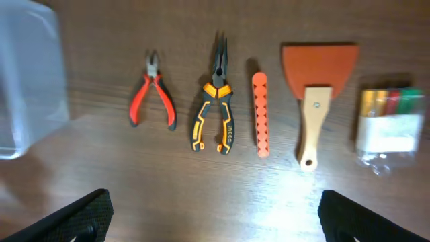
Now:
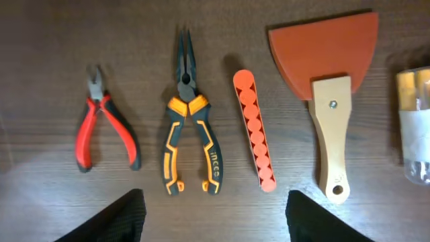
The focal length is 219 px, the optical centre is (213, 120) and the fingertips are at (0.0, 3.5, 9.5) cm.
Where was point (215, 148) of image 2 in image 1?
[231, 123]
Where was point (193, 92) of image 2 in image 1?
[223, 82]
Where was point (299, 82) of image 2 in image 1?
[297, 86]
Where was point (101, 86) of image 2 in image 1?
[156, 67]
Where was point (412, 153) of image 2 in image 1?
[361, 145]
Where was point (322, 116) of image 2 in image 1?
[307, 111]
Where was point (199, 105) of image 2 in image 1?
[226, 92]
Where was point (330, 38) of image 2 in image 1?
[324, 59]
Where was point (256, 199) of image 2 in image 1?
[252, 162]
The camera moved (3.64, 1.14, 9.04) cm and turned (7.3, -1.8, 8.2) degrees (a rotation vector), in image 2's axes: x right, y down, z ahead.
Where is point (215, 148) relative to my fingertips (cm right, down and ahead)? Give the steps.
In image 1: (231, 123)
Lens distortion: small
Corrected for the turn = (231, 123) rotated by (-7.3, 1.8, -8.2) degrees = (240, 148)
Disparity in x = 240 - 215 = 25 px
Pixels from centre = 240 - 213 = 27 px
Depth = (focal length * move right - pixels from centre * move ahead) / disparity = (219 * 3.64 - 27 * 9.04) / 25 = (797.16 - 244.08) / 25 = 553.08 / 25 = 22.1 cm
Right of the camera = (x - centre x) * depth / focal length = (215 - 213) * 22.1 / 219 = 0.2 cm
Down from the camera = (y - centre y) * depth / focal length = (148 - 120) * 22.1 / 219 = 2.8 cm
Offset = (right, down, depth) - fingertips = (0.2, 2.8, 22.1) - (0.0, 3.5, 9.5) = (0.2, -0.7, 12.6) cm
Between the fingers? no
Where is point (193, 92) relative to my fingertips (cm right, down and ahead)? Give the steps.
In image 1: (223, 82)
Lens distortion: small
Corrected for the turn = (223, 82) rotated by (-7.3, 1.8, -8.2) degrees = (226, 109)
Disparity in x = 226 - 193 = 33 px
Pixels from centre = 226 - 213 = 13 px
Depth = (focal length * move right - pixels from centre * move ahead) / disparity = (219 * 3.64 - 13 * 9.04) / 33 = (797.16 - 117.52) / 33 = 679.64 / 33 = 20.6 cm
Right of the camera = (x - centre x) * depth / focal length = (193 - 213) * 20.6 / 219 = -1.9 cm
Down from the camera = (y - centre y) * depth / focal length = (92 - 120) * 20.6 / 219 = -2.6 cm
Offset = (right, down, depth) - fingertips = (-1.9, -2.6, 20.6) - (0.0, 3.5, 9.5) = (-1.9, -6.1, 11.1) cm
Between the fingers? no
